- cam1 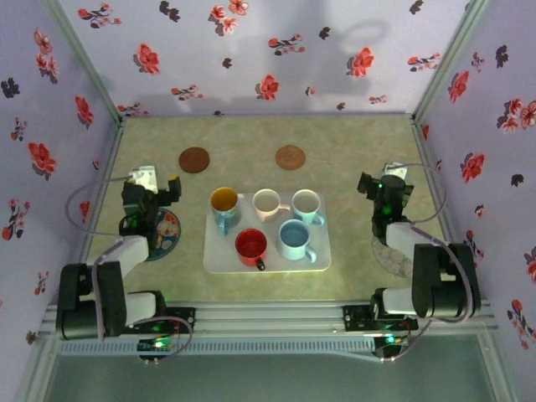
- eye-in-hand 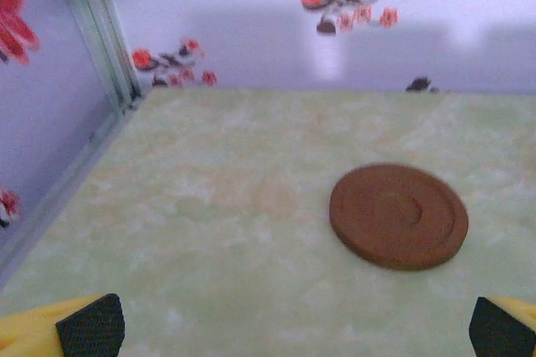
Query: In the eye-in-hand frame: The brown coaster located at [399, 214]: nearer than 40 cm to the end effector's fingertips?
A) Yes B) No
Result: A
